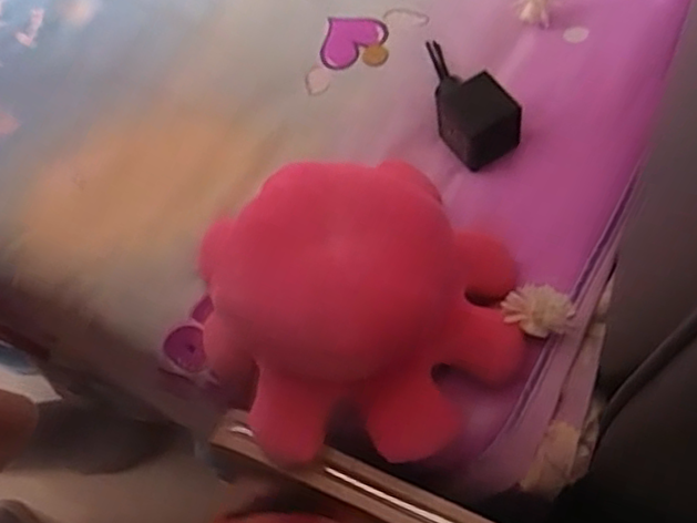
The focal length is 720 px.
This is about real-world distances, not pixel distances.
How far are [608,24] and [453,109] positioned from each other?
17.1cm

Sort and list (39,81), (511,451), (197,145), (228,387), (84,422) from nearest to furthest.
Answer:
1. (511,451)
2. (228,387)
3. (197,145)
4. (39,81)
5. (84,422)

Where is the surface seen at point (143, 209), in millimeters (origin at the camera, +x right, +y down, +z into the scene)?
(-143, -36, 511)

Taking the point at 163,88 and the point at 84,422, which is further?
the point at 84,422

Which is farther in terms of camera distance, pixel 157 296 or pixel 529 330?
pixel 157 296

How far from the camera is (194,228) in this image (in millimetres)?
505

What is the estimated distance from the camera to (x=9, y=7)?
2.030 ft

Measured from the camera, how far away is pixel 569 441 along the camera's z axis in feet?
1.305

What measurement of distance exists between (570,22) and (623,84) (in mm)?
83

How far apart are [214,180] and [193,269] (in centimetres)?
6.8

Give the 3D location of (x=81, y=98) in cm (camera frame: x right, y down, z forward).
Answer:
(-20.4, -12.5, 56.1)

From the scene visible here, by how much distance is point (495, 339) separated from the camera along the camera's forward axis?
0.418 metres

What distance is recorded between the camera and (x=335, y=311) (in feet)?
1.202

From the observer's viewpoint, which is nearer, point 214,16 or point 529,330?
point 529,330

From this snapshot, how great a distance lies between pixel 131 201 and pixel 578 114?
0.334 m

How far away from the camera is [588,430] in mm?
400

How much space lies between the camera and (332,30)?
1.922 ft

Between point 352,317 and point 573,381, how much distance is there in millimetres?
143

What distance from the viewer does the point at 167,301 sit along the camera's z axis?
49.2 centimetres

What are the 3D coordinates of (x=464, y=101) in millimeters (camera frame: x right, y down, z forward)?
(83, -114, 506)

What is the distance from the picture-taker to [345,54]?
579 millimetres

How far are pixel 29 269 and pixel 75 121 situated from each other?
0.388 feet

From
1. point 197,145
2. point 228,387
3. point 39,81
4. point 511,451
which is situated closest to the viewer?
point 511,451
